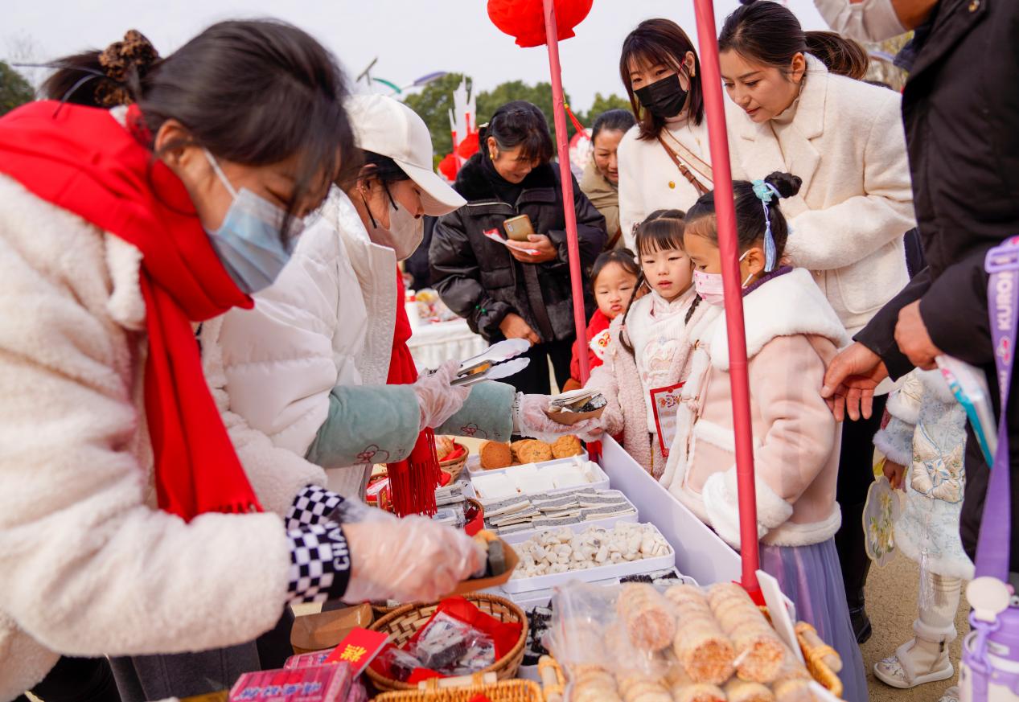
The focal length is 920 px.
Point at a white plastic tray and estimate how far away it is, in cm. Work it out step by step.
Location: (548, 593)
Edge pixels: (484, 591), (696, 580)
Size in pixels = sqrt((696 - 484)^2 + (591 - 580)^2) = 212 px
True size: about 32.0 cm
Depth = focal length * true size / size in pixels = 920 * 32.0 / 212 = 138.9 cm
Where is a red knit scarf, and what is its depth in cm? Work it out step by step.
Location: (423, 453)
Edge pixels: (396, 270), (419, 512)
Size in pixels = sqrt((419 - 396)^2 + (512 - 270)^2) = 243 px
True size: about 42.2 cm
Depth = focal length * true size / size in pixels = 920 * 42.2 / 243 = 159.8 cm
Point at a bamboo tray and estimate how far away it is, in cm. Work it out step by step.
Location: (423, 613)
Edge pixels: (370, 628), (525, 628)
Size in pixels = 525 - 370 = 155 px
True size: about 21.6 cm
Depth = focal length * true size / size in pixels = 920 * 21.6 / 155 = 128.2 cm
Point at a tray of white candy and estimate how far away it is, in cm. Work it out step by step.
Location: (638, 576)
Edge pixels: (485, 591), (693, 579)
Size in pixels = sqrt((693 - 485)^2 + (591 - 579)^2) = 208 px
True size: about 31.4 cm
Depth = focal length * true size / size in pixels = 920 * 31.4 / 208 = 138.9 cm
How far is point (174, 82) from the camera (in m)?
0.950
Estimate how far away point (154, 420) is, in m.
0.965
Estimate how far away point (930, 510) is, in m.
1.674
